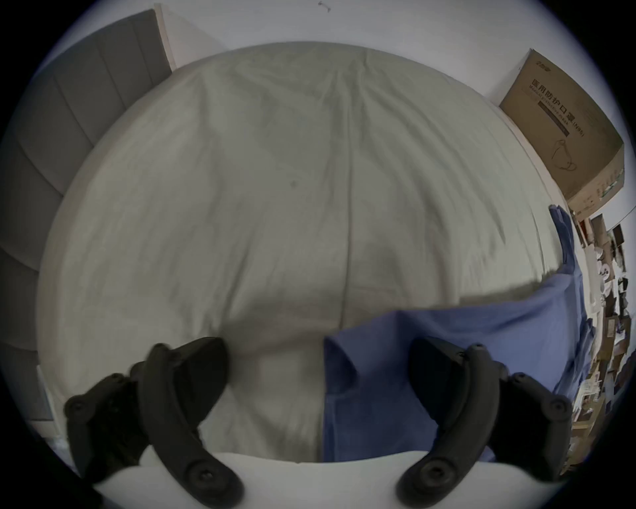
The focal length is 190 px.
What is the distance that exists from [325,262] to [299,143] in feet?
0.29

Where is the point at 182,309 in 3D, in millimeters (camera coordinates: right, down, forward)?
(-68, 27, 76)

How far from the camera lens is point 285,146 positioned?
116mm

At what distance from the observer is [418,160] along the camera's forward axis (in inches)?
4.74

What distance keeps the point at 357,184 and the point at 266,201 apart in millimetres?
54

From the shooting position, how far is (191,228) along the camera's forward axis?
9.1 cm

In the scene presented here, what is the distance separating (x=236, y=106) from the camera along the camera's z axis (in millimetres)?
140

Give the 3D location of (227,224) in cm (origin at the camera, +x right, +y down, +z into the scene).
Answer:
(-4.9, -1.7, 9.3)

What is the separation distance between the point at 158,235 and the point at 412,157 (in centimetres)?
18.5

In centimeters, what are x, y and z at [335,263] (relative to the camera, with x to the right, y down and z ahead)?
(0.8, 0.4, 8.9)

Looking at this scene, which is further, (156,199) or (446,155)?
(446,155)

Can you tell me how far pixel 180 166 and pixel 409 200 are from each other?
0.544 ft

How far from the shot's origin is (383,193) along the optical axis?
0.346 feet

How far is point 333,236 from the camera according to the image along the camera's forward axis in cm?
9.4

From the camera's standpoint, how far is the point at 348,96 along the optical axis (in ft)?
0.50

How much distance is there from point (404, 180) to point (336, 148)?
0.169 feet

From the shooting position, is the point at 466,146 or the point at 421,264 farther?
the point at 466,146

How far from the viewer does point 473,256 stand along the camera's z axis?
0.10 meters

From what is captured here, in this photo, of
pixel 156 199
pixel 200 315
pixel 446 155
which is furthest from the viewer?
pixel 446 155

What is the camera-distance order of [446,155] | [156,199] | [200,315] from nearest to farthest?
[200,315] → [156,199] → [446,155]

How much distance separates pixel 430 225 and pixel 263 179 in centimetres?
10.4

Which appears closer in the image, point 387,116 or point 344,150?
point 344,150

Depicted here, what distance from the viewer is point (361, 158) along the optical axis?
0.12 meters
